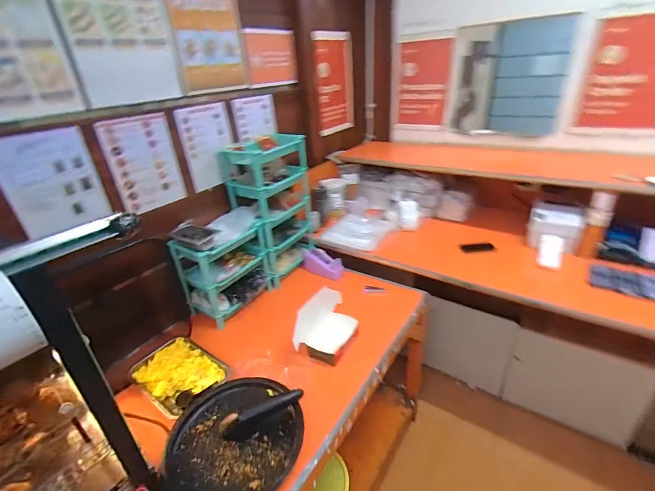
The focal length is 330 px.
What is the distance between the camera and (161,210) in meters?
1.123

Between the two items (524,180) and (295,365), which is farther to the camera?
(524,180)

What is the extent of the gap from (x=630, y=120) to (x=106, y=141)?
2.062 m

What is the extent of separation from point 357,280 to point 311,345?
0.470 meters

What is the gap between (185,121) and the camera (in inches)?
45.51

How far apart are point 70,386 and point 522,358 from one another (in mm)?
1820

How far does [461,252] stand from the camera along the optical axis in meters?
1.497

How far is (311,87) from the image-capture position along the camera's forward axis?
1.632 metres

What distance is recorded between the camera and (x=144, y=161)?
1.076 meters

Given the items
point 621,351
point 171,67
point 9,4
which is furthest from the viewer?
point 621,351

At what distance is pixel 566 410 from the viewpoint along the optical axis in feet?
5.355

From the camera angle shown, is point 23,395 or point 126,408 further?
point 126,408

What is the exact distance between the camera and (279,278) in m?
1.473

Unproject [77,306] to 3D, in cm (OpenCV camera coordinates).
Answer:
(-76.0, 18.5, 100.1)

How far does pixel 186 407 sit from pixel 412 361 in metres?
1.015

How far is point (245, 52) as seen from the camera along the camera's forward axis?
1303 mm

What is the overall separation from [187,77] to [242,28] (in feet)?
1.115

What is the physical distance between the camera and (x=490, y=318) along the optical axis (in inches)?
67.80

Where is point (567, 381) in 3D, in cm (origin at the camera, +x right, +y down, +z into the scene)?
(115.8, 65.8, 159.2)

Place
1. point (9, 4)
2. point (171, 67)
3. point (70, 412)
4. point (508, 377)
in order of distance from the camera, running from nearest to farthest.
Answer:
1. point (70, 412)
2. point (9, 4)
3. point (171, 67)
4. point (508, 377)

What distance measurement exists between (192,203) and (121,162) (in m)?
0.250

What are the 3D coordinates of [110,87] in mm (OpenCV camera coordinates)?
(-622, -454, 946)

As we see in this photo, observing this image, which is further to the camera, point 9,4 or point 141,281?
point 141,281
